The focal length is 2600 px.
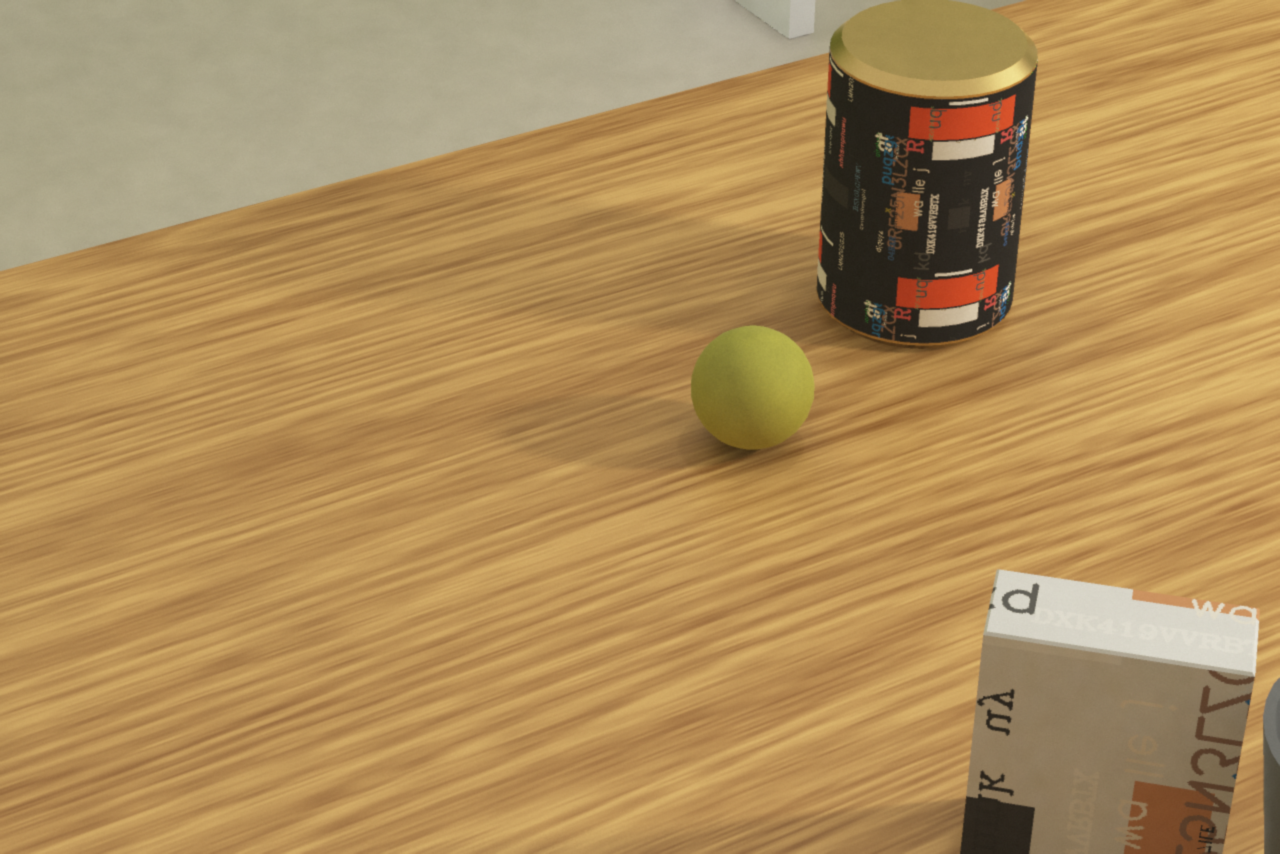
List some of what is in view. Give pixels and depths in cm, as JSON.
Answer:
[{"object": "box", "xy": [1106, 720], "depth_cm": 69.5}]

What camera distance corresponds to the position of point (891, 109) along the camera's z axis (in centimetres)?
90.3

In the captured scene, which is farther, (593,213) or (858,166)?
(593,213)

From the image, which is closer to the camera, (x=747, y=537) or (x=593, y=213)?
(x=747, y=537)

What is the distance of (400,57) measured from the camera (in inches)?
112.83

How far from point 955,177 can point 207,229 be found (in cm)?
30.4

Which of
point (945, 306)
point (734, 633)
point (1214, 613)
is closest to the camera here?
point (1214, 613)

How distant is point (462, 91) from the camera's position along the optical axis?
280.0 centimetres

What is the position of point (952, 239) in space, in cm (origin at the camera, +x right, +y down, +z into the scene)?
(11.2, -6.7, 92.9)

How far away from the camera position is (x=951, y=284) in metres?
0.940

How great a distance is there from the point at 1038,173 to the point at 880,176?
6.72 inches

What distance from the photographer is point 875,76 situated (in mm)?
903

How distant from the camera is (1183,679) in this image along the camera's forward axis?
681mm

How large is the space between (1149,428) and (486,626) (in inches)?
10.05

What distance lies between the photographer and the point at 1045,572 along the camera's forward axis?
848mm

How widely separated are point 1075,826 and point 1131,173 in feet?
1.383

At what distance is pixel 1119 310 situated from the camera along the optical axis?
38.68 inches

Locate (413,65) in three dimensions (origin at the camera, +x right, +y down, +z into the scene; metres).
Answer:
(-0.249, -0.397, 2.850)
